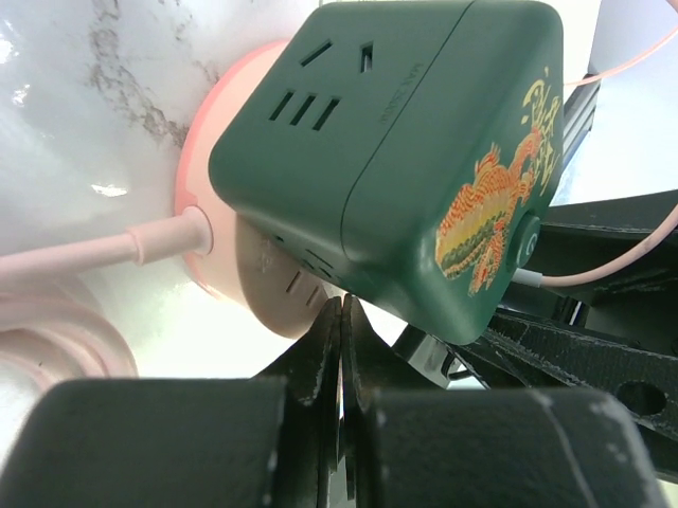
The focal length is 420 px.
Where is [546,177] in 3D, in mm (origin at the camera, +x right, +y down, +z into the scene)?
(46, -18, 95)

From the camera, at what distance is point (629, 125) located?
0.540m

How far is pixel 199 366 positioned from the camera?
0.497 ft

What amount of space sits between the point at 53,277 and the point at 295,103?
2.92 inches

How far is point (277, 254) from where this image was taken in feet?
0.380

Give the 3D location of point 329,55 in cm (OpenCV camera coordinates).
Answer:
(-0.3, -3.9, 8.1)

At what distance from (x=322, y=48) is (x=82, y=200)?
6.9cm

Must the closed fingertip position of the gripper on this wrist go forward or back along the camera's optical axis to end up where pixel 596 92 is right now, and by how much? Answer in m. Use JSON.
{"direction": "forward", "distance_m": 0.375}

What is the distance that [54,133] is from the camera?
3.67 inches

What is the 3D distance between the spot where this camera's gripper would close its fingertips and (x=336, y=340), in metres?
0.045

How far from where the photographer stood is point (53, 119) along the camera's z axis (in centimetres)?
9.2

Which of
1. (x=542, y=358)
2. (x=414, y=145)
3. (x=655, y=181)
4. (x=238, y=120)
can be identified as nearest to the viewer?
(x=414, y=145)

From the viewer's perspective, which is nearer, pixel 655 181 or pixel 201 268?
pixel 201 268

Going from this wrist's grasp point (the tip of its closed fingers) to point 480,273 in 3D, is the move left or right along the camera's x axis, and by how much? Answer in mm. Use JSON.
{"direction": "right", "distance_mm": 29}

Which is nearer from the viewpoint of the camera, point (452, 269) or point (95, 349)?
point (452, 269)

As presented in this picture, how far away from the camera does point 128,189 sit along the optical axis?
11.0 centimetres

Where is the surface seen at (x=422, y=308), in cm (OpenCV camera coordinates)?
(1.4, 1.0, 7.7)

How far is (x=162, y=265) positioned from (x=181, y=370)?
0.043m

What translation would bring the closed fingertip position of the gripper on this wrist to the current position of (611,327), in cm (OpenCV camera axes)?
(9.9, 0.8, 0.0)

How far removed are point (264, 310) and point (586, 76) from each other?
570 mm

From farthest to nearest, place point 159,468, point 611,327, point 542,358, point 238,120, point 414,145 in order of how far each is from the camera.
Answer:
point 611,327 → point 542,358 → point 238,120 → point 414,145 → point 159,468

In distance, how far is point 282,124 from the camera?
0.081 meters

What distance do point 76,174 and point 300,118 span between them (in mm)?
60

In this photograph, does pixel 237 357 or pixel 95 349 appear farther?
pixel 237 357

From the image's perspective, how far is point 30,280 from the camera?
97mm

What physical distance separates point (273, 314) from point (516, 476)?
99 millimetres

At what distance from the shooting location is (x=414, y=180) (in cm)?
6.4
